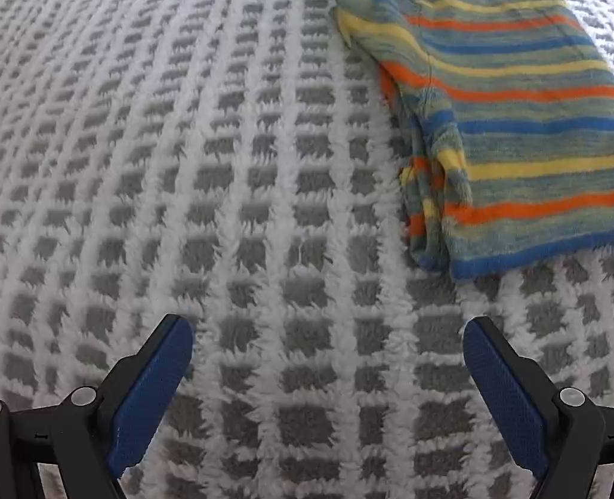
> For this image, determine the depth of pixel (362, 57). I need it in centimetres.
21.5cm.
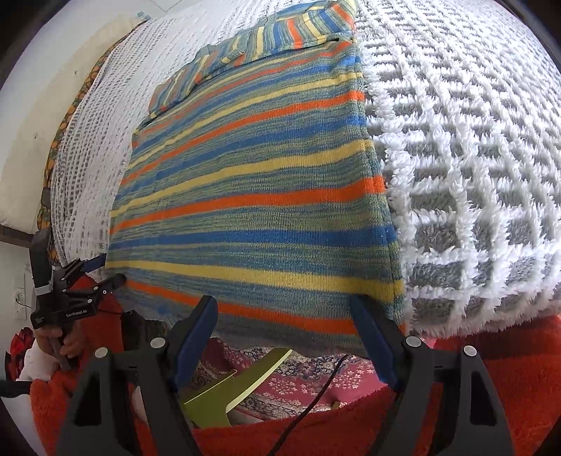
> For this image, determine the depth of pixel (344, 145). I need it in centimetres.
12.6cm.
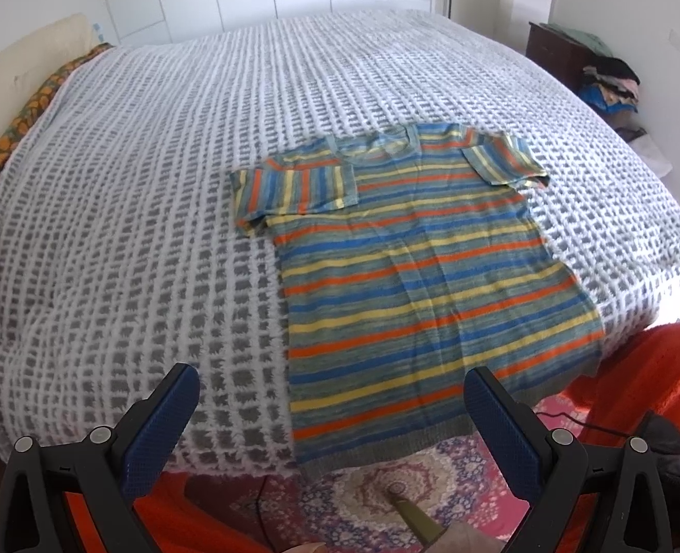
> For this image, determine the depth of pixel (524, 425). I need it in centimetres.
7.3cm.
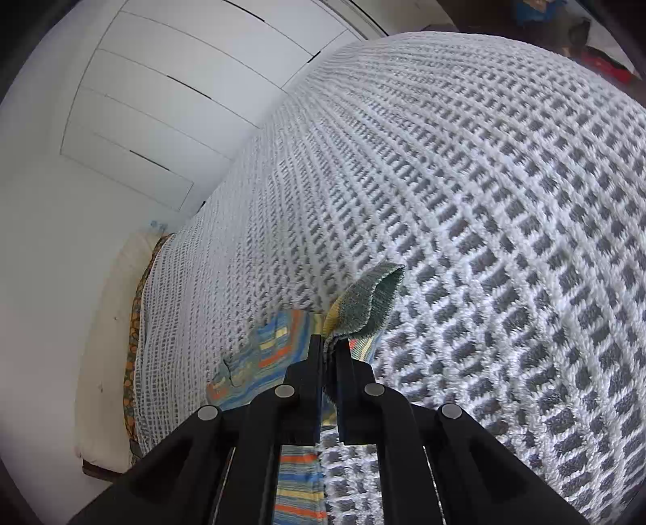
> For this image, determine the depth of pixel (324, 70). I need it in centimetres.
85.3cm.
